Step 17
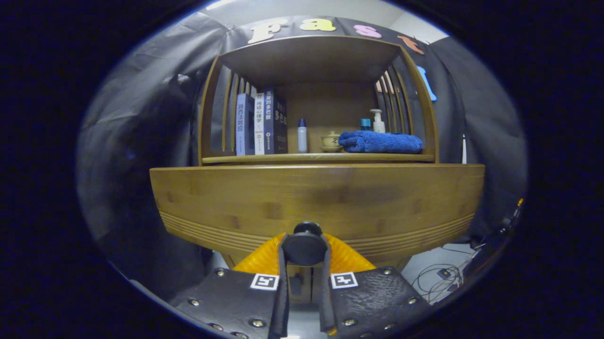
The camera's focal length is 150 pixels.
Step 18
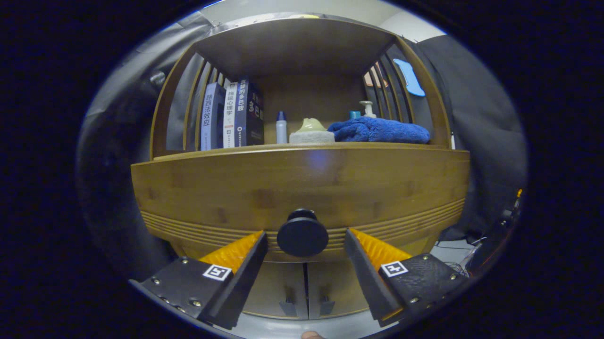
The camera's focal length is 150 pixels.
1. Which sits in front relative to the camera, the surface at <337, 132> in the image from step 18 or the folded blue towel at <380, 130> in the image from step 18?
The folded blue towel at <380, 130> in the image from step 18
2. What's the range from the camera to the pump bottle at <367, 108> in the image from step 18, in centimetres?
43.1 centimeters
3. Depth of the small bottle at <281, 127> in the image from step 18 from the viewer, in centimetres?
41.6 centimeters
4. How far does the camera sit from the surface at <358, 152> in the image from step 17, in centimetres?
31.9 centimeters
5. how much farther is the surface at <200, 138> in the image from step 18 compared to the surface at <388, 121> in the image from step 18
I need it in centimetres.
11.3 centimeters
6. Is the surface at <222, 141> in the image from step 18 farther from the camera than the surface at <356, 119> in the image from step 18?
Yes
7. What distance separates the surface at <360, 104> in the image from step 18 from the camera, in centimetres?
51.0 centimeters
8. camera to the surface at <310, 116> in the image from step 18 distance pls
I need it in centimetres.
51.2 centimeters
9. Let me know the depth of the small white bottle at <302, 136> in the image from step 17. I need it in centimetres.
51.9 centimeters
